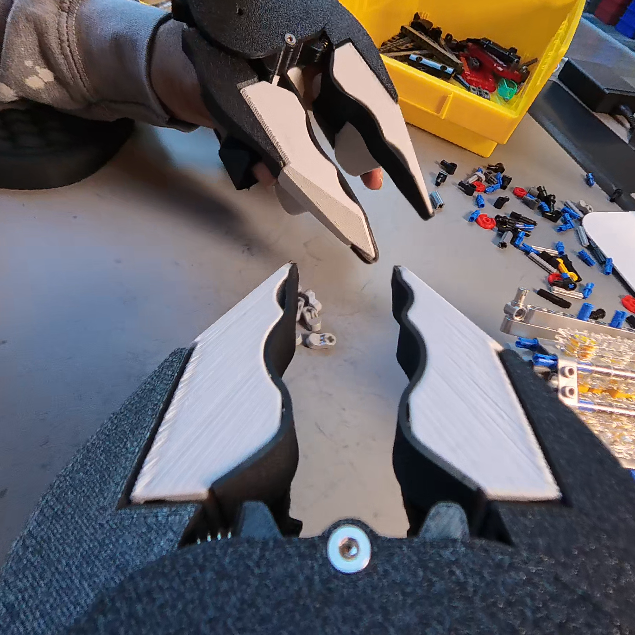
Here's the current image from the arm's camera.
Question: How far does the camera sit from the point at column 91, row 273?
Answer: About 0.223 m.

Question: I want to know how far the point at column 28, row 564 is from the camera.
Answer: About 0.058 m.

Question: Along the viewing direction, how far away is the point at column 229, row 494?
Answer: About 0.066 m.

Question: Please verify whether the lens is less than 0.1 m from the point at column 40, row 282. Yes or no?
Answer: No.

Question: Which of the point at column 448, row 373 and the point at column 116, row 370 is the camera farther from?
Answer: The point at column 116, row 370.

